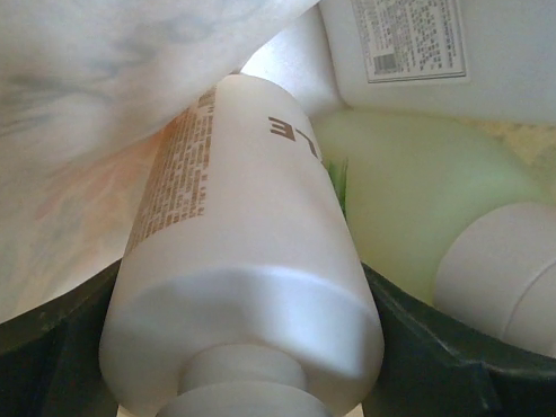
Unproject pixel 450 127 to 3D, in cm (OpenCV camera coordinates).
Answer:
(6.0, -2.8, 15.6)

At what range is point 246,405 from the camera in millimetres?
72

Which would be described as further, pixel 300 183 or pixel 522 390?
pixel 300 183

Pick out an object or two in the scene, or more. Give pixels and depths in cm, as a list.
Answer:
- cream plastic bottle [245,275]: 8.6 cm

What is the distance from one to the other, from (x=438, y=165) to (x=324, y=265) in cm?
6.9

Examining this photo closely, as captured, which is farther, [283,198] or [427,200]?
[427,200]

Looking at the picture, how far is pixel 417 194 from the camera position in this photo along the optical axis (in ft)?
0.460

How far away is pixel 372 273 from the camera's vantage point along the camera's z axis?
0.128 m

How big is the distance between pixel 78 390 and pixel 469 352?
3.17 inches

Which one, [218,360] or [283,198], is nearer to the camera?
[218,360]

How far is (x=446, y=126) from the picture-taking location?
158mm

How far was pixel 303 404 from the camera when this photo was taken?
0.251 ft

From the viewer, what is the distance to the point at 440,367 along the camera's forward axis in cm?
7.5

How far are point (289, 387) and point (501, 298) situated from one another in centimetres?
5.5

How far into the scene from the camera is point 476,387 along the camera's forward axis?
0.206ft

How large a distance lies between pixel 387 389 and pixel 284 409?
0.039 meters

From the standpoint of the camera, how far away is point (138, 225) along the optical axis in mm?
116

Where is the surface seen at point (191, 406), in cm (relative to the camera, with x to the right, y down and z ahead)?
(-1.5, 3.4, 7.3)
